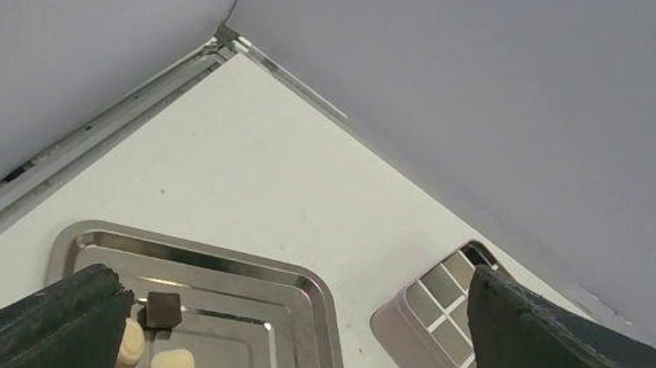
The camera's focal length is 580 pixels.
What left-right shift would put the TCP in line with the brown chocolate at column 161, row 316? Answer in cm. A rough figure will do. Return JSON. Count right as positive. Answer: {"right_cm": -11}
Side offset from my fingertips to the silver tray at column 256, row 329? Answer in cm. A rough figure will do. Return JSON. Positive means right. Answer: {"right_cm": -4}
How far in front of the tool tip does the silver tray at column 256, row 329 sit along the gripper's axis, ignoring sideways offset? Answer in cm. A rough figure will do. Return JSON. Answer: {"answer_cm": 16}
